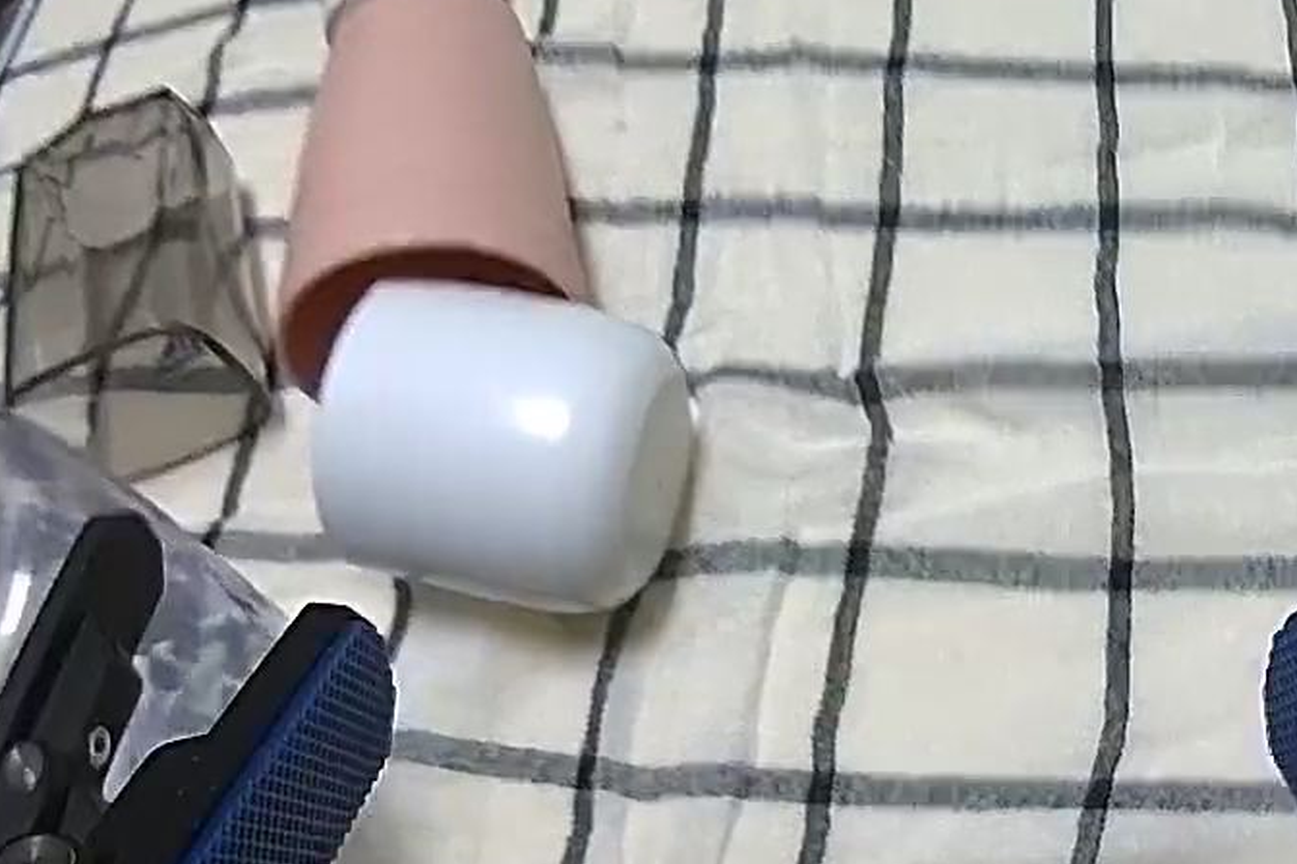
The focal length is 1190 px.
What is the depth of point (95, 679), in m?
0.133
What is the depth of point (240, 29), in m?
0.385
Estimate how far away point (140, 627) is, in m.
0.151
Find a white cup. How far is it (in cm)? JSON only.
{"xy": [503, 441], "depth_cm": 22.4}
